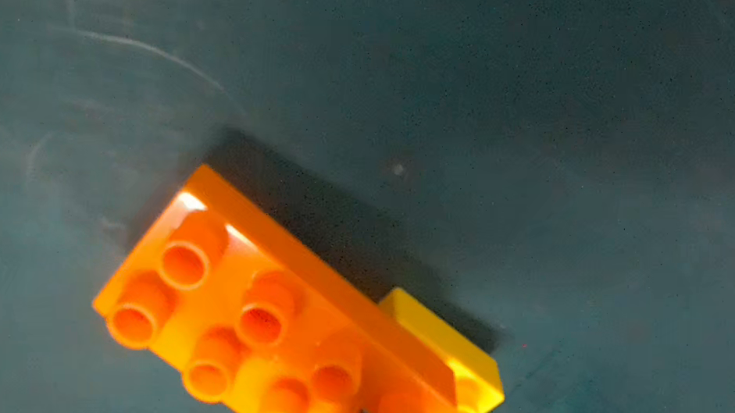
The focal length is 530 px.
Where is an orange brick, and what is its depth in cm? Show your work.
Pixel: (220, 294)
Edges: (234, 411), (343, 278)
Size in the image = sqrt((343 - 234)^2 + (411 - 278)^2) = 172 px
Physical size ≈ 3.0 cm
Depth = focal length * physical size / size in the image = 530 * 3.0 / 172 = 9.2 cm
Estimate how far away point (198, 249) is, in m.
0.09
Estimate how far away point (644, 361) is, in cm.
12.8
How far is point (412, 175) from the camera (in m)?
0.10
